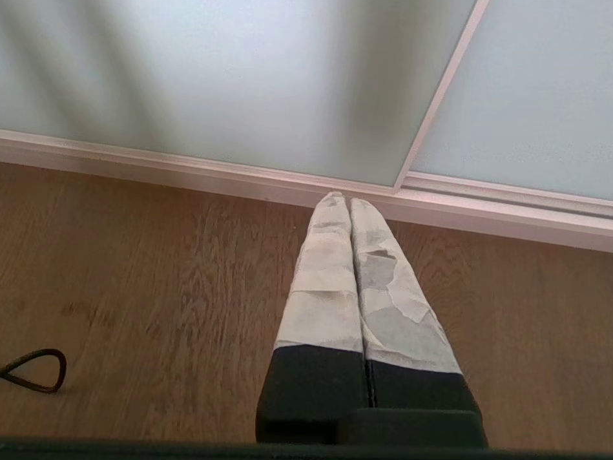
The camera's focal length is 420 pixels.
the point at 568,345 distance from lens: 72 centimeters.
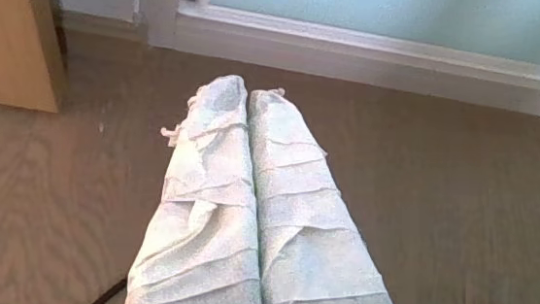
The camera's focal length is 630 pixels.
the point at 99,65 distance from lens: 77 centimeters.
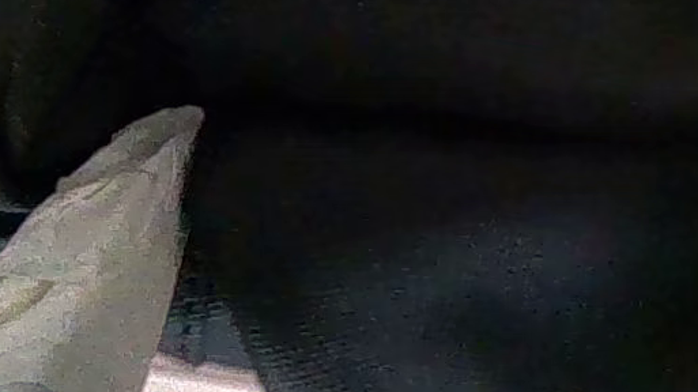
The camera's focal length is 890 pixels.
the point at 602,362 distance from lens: 11 centimeters.
